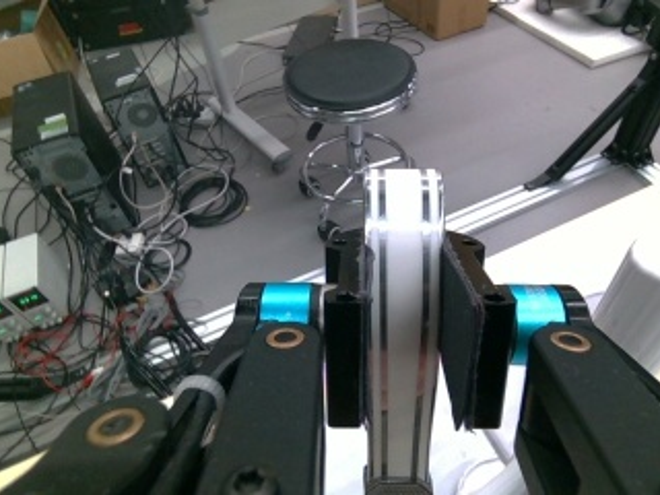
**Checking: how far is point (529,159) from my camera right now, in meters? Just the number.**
1.462

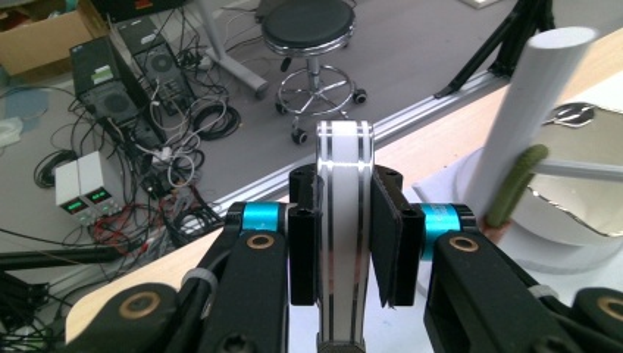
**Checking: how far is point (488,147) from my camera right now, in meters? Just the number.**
0.170

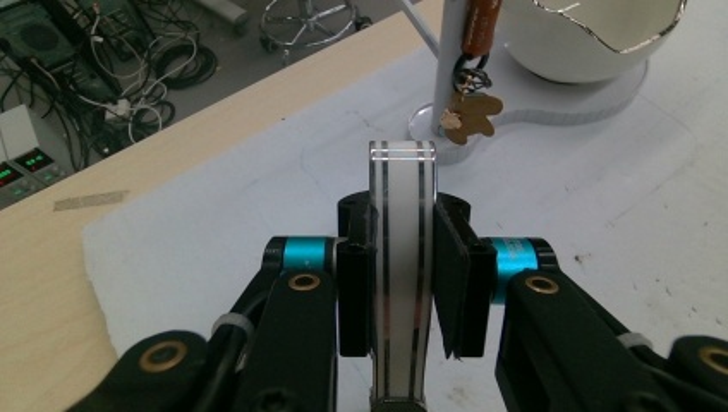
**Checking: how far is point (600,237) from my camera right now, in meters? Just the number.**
0.272

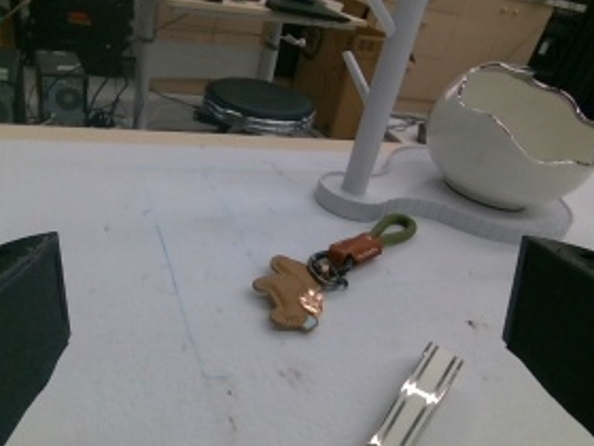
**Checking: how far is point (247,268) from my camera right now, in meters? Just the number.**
0.283

